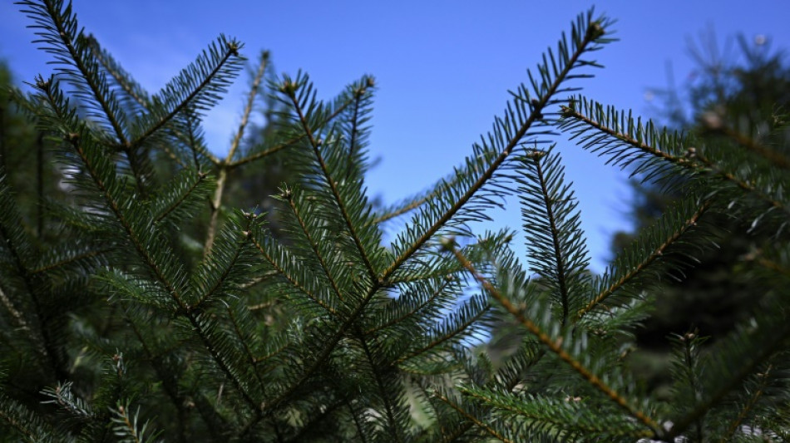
Tell me the distance from the viewpoint to the fir branch @ (130, 232). I need it in cm. Tell me briefly.
Depth: 49.1 centimeters.

